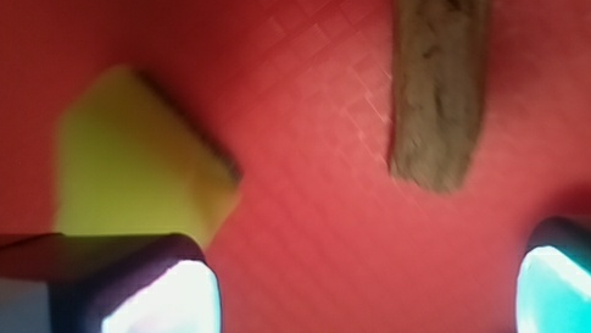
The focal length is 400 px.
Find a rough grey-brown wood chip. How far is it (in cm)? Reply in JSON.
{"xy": [439, 90], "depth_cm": 9.4}
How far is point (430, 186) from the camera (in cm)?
10.2
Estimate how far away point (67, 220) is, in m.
0.089
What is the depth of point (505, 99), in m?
0.109
